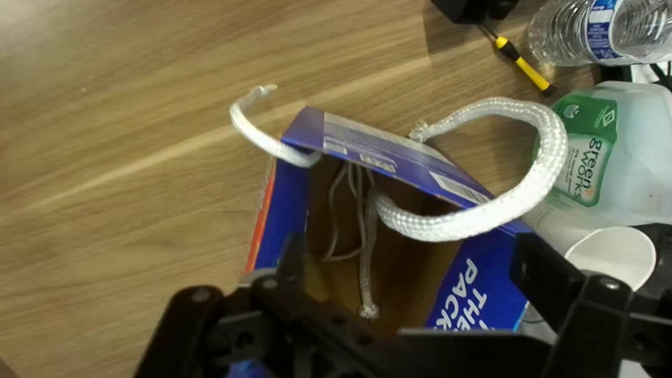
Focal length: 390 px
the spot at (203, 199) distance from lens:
17.4 inches
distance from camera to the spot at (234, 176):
17.1 inches
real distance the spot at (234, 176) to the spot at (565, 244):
13.6 inches
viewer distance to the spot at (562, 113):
15.4 inches
